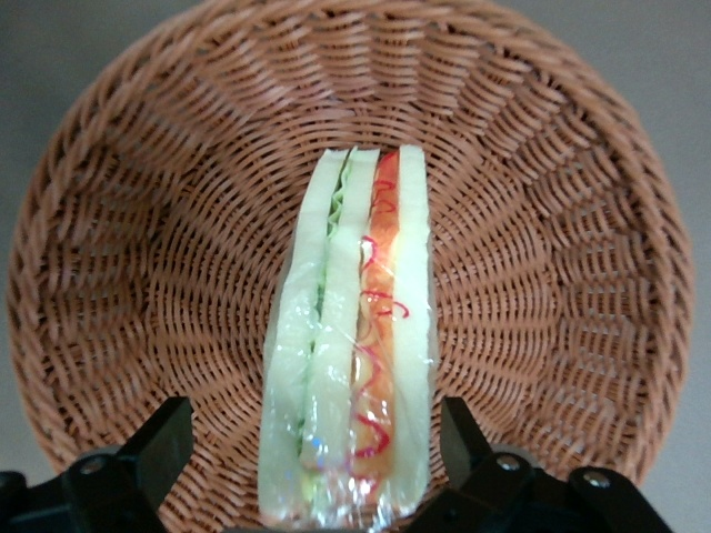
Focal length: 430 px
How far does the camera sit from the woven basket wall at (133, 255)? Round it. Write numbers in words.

Twenty-two centimetres

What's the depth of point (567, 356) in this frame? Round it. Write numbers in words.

Twenty-two centimetres

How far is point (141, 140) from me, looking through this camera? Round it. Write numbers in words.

Nineteen centimetres

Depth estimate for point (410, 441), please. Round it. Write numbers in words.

Twelve centimetres

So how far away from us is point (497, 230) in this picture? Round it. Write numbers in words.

Twenty-two centimetres

